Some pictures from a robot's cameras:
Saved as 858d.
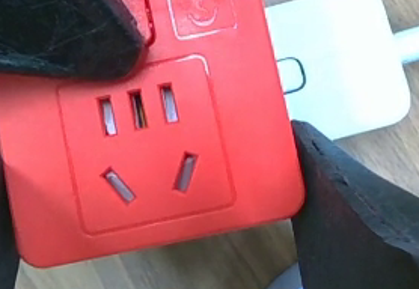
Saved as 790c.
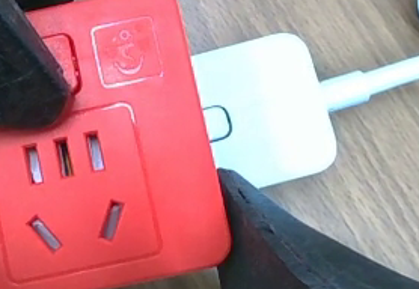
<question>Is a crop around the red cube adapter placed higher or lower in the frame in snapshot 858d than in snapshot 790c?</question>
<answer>Higher.</answer>
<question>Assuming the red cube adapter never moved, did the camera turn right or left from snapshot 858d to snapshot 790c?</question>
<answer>Right.</answer>
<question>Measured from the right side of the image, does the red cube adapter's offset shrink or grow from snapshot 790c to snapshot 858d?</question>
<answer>Shrink.</answer>
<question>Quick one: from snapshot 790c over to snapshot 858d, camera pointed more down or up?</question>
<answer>Down.</answer>
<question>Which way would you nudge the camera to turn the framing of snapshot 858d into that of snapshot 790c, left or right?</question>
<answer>Right.</answer>
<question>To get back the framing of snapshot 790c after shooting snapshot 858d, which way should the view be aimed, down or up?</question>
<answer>Up.</answer>
